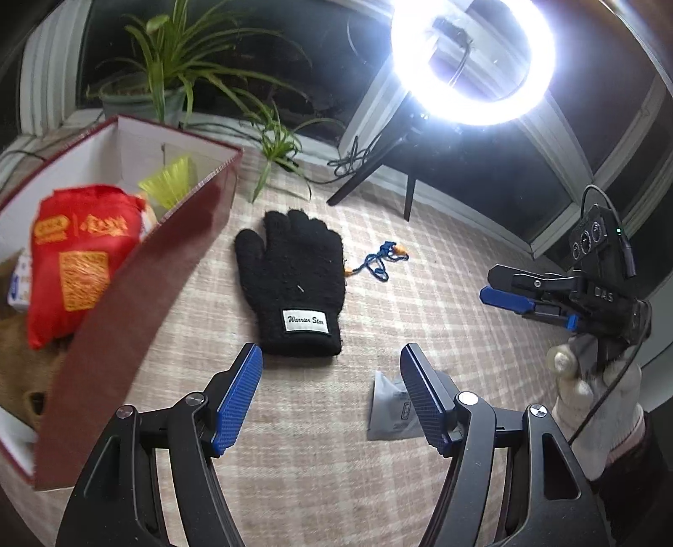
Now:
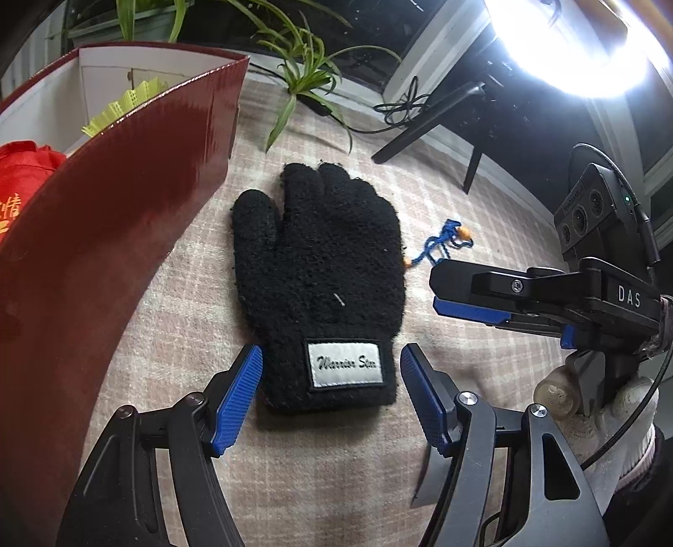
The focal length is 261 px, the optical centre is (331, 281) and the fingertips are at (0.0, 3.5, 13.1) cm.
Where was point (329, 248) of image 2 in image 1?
[295, 262]
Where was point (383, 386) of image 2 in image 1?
[329, 336]
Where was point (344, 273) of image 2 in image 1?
[305, 275]
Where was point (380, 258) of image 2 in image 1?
[328, 266]
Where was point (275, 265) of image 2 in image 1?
[263, 271]
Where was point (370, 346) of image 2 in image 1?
[320, 313]
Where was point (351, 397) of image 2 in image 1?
[312, 345]
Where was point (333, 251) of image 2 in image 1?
[298, 263]
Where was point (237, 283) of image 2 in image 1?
[240, 282]
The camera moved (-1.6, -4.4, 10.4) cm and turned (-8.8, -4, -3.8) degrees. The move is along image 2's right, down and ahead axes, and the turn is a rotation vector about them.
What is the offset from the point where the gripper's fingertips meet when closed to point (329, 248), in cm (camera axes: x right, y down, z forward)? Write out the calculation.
Match in image 1: (295, 262)
Lens distortion: small
Without the rotation = (295, 262) rotated by (8.8, 4, 3.8) degrees = (316, 219)
Parallax in y = 219 - 248 = -29 px
Pixels from centre = 219 - 281 = -62 px
Depth = (focal length · move down - pixels from centre · move ahead) / parallax = (261 · (-4.4) - (-62) · 10.4) / (-29) = (-1148.4 - (-644.8)) / (-29) = -503.6 / (-29) = 17.4 cm
Right of the camera = (x - centre x) · depth / focal length = (329 - 331) · 17.4 / 261 = -0.1 cm
Down from the camera = (y - centre y) · depth / focal length = (248 - 281) · 17.4 / 261 = -2.2 cm
From the fingertips = (right, down, depth) - fingertips = (-0.1, -2.2, 17.4) - (0.0, 3.5, 13.1) = (-0.1, -5.7, 4.3) cm
Between the fingers? no
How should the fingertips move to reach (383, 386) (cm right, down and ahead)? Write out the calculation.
Match in image 1: (329, 336)
Lens distortion: too large to triangulate
Estimated depth ≈ 13.3 cm
Right of the camera ≈ 2.9 cm
Down from the camera ≈ 5.8 cm
From the fingertips = (right, down, depth) - fingertips = (2.9, 5.8, 13.3) - (0.0, 3.5, 13.1) = (2.9, 2.3, 0.2) cm
Between the fingers? no
